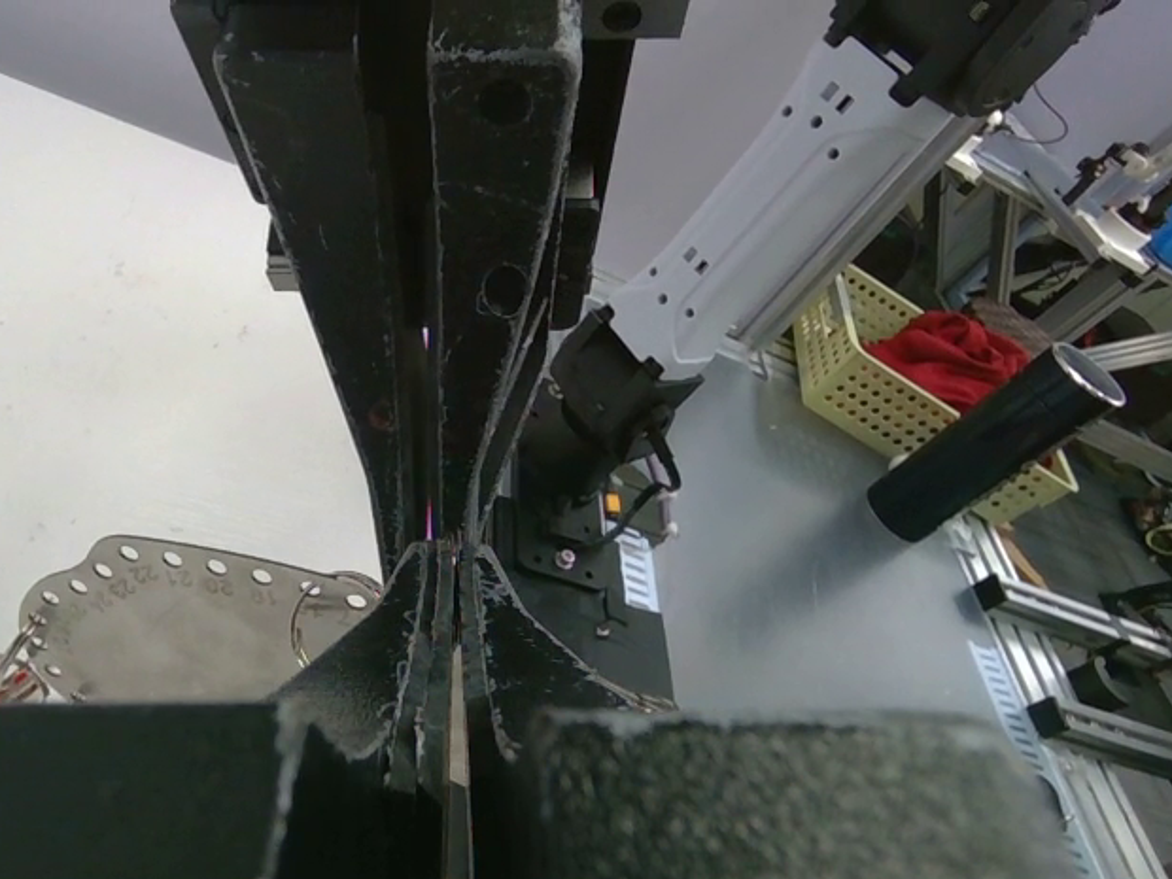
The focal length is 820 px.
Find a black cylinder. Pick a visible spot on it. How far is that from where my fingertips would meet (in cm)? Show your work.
Where the fingertips would meet: at (457, 561), depth: about 14.9 cm
Black cylinder: at (1065, 392), depth: about 65.1 cm
Ahead = object depth - fingertip depth = 65.1 - 14.9 = 50.2 cm
Right of the fingertips: about 48.2 cm
Down from the fingertips: about -7.2 cm
Straight-line distance = sqrt(ahead^2 + right^2 + down^2) = sqrt(50.2^2 + 48.2^2 + (-7.2)^2) = 70.0 cm
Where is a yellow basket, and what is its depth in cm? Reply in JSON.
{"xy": [859, 396], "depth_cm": 82.6}
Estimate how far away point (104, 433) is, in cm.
47.5
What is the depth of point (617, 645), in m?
0.538
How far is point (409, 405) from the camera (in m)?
0.148
